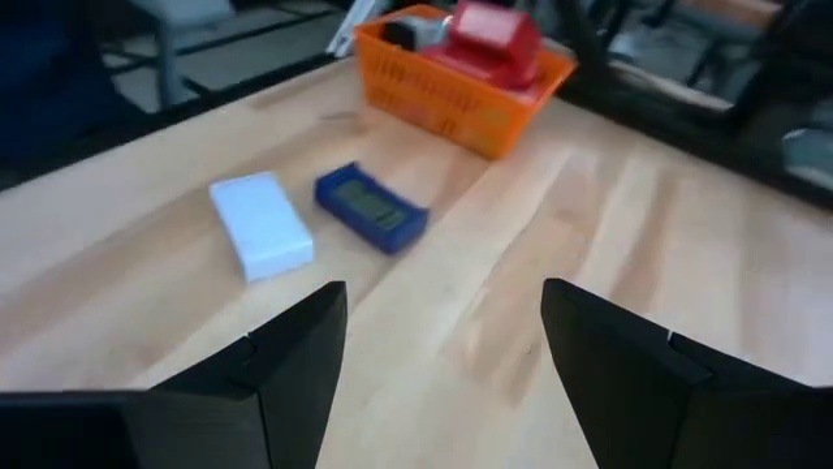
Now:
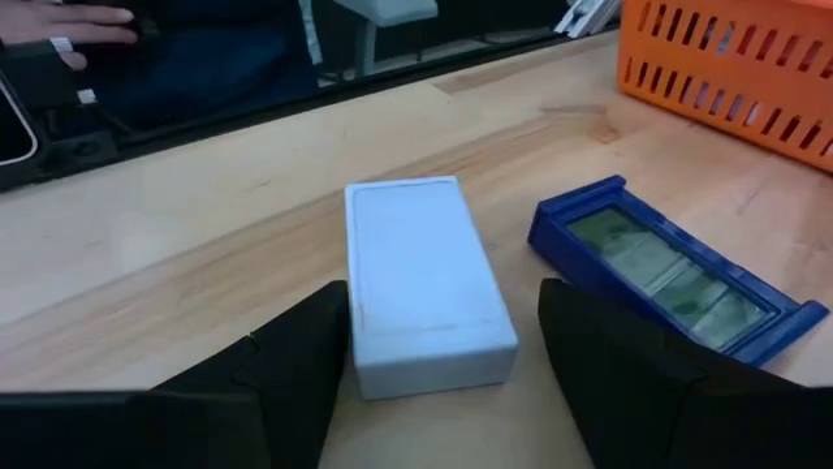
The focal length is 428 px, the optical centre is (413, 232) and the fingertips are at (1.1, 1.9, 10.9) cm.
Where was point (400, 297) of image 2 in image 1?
[256, 233]
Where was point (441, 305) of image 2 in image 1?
[276, 233]
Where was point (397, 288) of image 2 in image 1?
[254, 230]
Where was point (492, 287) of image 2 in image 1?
[298, 221]
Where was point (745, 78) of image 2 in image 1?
[421, 99]
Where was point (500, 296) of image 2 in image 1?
[303, 225]
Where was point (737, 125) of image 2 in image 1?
[423, 123]
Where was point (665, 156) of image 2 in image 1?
[389, 143]
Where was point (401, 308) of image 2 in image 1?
[258, 237]
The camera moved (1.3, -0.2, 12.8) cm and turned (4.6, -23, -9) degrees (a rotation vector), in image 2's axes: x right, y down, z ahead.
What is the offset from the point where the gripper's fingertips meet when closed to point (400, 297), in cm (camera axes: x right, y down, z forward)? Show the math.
Same point in image 1: (256, 233)
Lens distortion: too large to triangulate
Depth by eye ≈ 9.4 cm
Right of the camera = (x - centre x) × depth / focal length = (400 - 413) × 9.4 / 428 = -0.3 cm
Down from the camera = (y - centre y) × depth / focal length = (297 - 232) × 9.4 / 428 = 1.4 cm
From the fingertips = (right, down, depth) - fingertips = (-0.3, 1.4, 9.4) - (1.1, 1.9, 10.9) = (-1.4, -0.5, -1.5) cm
Between the fingers? yes
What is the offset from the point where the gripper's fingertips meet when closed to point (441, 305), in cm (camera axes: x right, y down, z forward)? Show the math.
Same point in image 1: (276, 233)
Lens distortion: small
With the camera's turn undone = (276, 233) rotated by (-4.6, 23, 9) degrees = (450, 260)
Parallax in y = 260 - 305 = -45 px
Pixels from centre = 260 - 232 = 28 px
Depth = (focal length × move down - pixels from centre × move ahead) / parallax = (428 × (-0.2) - 28 × 12.8) / (-45) = (-85.6 - 358.4) / (-45) = -444 / (-45) = 9.9 cm
Right of the camera = (x - centre x) × depth / focal length = (441 - 413) × 9.9 / 428 = 0.6 cm
Down from the camera = (y - centre y) × depth / focal length = (305 - 232) × 9.9 / 428 = 1.7 cm
From the fingertips = (right, down, depth) - fingertips = (0.6, 1.7, 9.9) - (1.1, 1.9, 10.9) = (-0.5, -0.2, -1.0) cm
Between the fingers? yes
